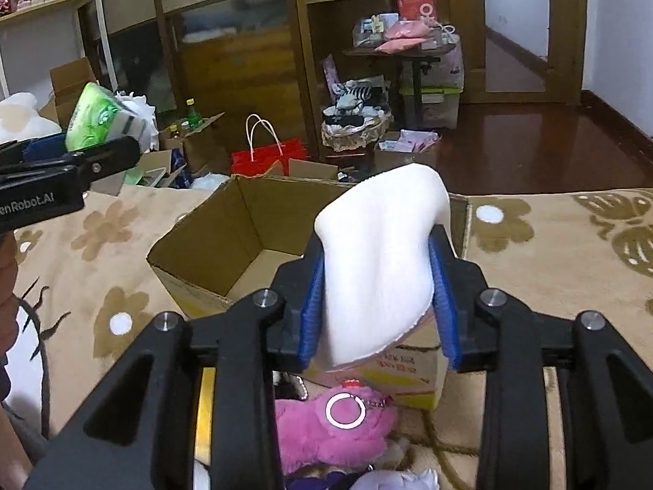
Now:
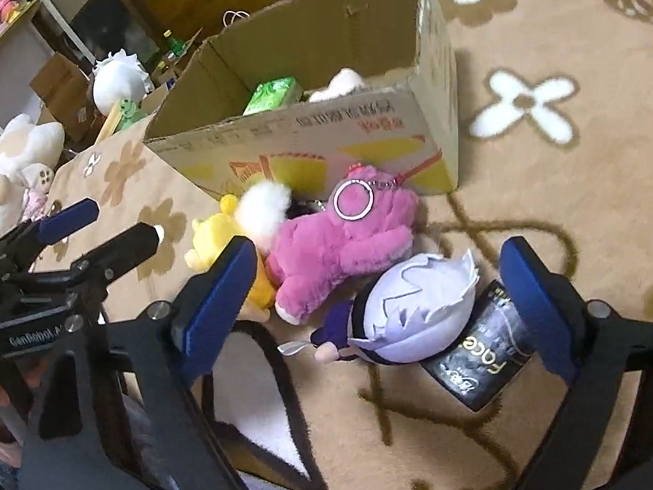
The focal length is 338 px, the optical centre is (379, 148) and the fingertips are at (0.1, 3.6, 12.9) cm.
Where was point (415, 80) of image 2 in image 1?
[444, 350]
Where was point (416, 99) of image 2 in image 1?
[436, 362]
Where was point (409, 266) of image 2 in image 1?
[386, 482]
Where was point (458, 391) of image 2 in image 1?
out of view
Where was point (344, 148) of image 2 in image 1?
[351, 366]
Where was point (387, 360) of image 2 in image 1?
out of view
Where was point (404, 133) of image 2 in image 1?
[413, 376]
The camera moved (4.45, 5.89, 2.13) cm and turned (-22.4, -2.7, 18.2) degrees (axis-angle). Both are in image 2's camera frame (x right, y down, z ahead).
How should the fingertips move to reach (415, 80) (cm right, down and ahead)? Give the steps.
In image 1: (444, 350)
Lens distortion: too large to triangulate
Depth by eye ≈ 15.7 cm
Right of the camera = (x − centre x) × depth ÷ focal length = (415 − 379) × 15.7 ÷ 338 = 1.7 cm
Down from the camera = (y − centre y) × depth ÷ focal length = (80 − 148) × 15.7 ÷ 338 = -3.2 cm
Offset = (right, down, depth) − fingertips = (1.7, -3.2, 15.7) − (0.1, 3.6, 12.9) = (1.6, -6.8, 2.8) cm
Between the fingers? no
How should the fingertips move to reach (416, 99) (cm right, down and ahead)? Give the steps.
In image 1: (436, 362)
Lens distortion: too large to triangulate
Depth by eye ≈ 16.3 cm
Right of the camera = (x − centre x) × depth ÷ focal length = (416 − 379) × 16.3 ÷ 338 = 1.8 cm
Down from the camera = (y − centre y) × depth ÷ focal length = (99 − 148) × 16.3 ÷ 338 = -2.4 cm
Offset = (right, down, depth) − fingertips = (1.8, -2.4, 16.3) − (0.1, 3.6, 12.9) = (1.7, -6.0, 3.4) cm
Between the fingers? no
